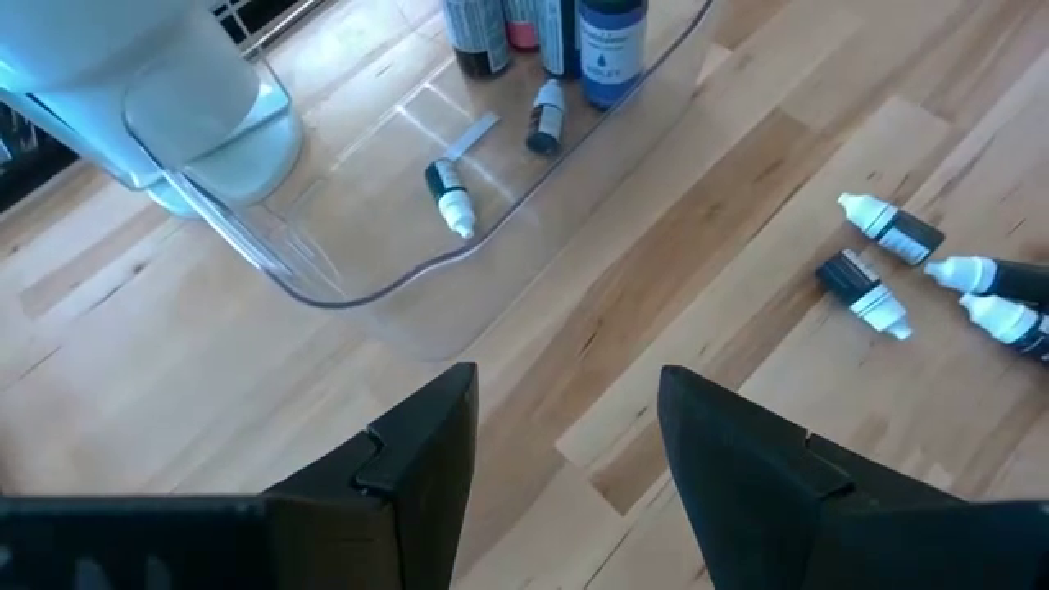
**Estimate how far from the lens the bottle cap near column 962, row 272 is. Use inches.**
9.9 in

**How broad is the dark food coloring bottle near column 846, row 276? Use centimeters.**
1.8 cm

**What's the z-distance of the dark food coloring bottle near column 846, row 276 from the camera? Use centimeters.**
25.5 cm

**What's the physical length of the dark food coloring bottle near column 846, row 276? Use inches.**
2.0 in

